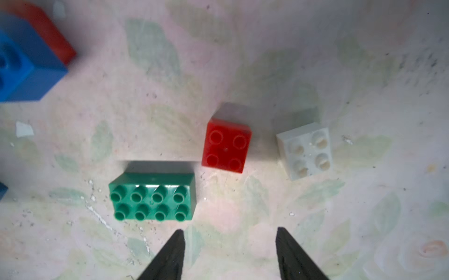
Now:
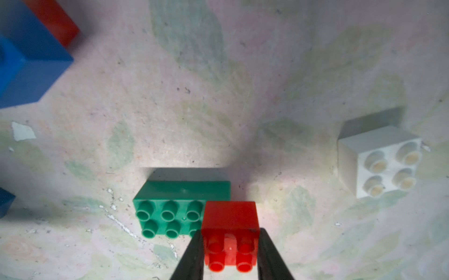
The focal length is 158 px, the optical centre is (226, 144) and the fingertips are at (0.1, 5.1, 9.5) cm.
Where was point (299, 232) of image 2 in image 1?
[259, 223]
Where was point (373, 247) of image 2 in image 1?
[330, 239]
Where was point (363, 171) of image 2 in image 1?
[290, 156]
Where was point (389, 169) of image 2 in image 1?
[310, 154]
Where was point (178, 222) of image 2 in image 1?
[146, 206]
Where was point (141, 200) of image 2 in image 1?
[115, 185]
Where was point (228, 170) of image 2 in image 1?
[191, 163]
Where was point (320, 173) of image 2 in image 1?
[267, 164]
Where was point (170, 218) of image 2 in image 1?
[138, 200]
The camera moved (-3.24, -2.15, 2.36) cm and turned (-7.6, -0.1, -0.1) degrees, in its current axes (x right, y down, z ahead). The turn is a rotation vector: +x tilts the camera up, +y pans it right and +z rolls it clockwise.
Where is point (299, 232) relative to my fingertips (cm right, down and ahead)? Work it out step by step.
Match in image 1: (259, 223)
Lens distortion: small
Without the rotation = (259, 223) rotated by (7.6, 0.1, 0.1) degrees = (257, 198)
Parallax in x = 257 − 299 = -42 px
Pixels from centre = 257 − 226 = 31 px
Depth = (focal length × move right − pixels from centre × move ahead) ÷ parallax = (158 × (-3.24) − 31 × 2.36) ÷ (-42) = (-511.92 − 73.16) ÷ (-42) = -585.08 ÷ (-42) = 13.9 cm
Right of the camera ≈ 6.4 cm
Down from the camera ≈ 7.3 cm
From the fingertips = (right, down, depth) − fingertips = (6.4, 7.3, 13.9) − (0.1, 5.1, 9.5) = (6.3, 2.2, 4.4) cm
Between the fingers? no
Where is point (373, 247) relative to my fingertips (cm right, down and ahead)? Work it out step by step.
Match in image 1: (330, 239)
Lens distortion: small
Without the rotation = (330, 239) rotated by (7.6, 0.1, 0.1) degrees = (323, 213)
Parallax in x = 323 − 373 = -50 px
Pixels from centre = 323 − 226 = 97 px
Depth = (focal length × move right − pixels from centre × move ahead) ÷ parallax = (158 × (-3.24) − 97 × 2.36) ÷ (-50) = (-511.92 − 228.92) ÷ (-50) = -740.84 ÷ (-50) = 14.8 cm
Right of the camera ≈ 13.9 cm
Down from the camera ≈ 9.1 cm
From the fingertips = (right, down, depth) − fingertips = (13.9, 9.1, 14.8) − (0.1, 5.1, 9.5) = (13.8, 4.0, 5.3) cm
Between the fingers? no
